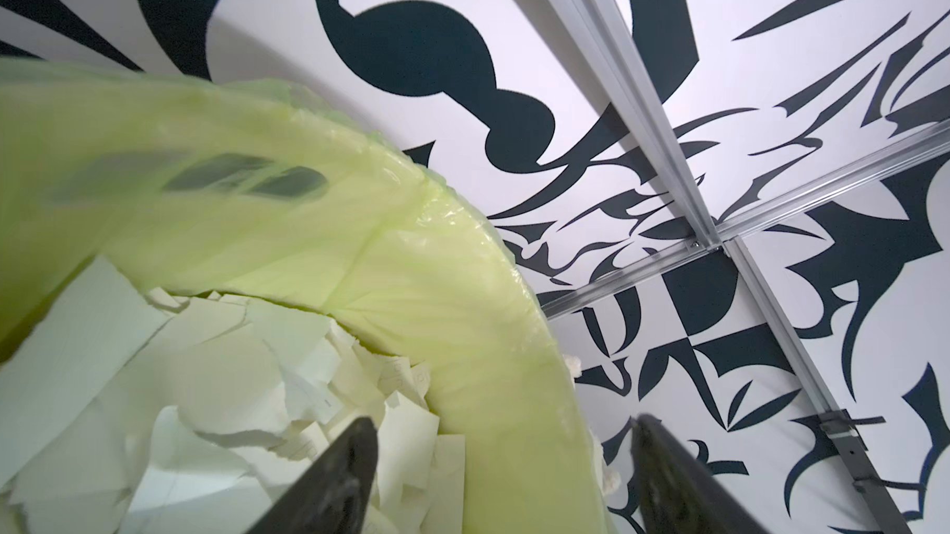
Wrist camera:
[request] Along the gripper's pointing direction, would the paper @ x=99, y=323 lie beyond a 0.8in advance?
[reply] yes
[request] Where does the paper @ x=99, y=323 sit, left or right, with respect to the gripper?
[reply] left
